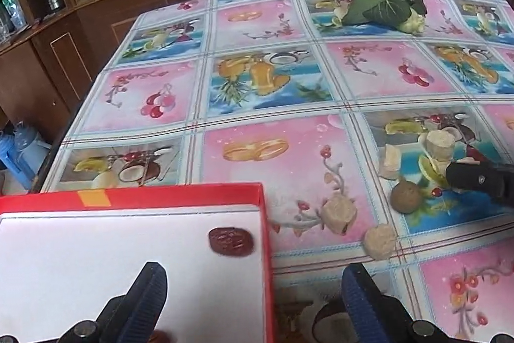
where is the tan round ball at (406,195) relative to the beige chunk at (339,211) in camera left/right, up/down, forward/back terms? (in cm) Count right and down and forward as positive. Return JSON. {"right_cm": 4.5, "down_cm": -1.0, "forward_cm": -0.6}
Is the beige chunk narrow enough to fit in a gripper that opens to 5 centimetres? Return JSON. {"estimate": true}
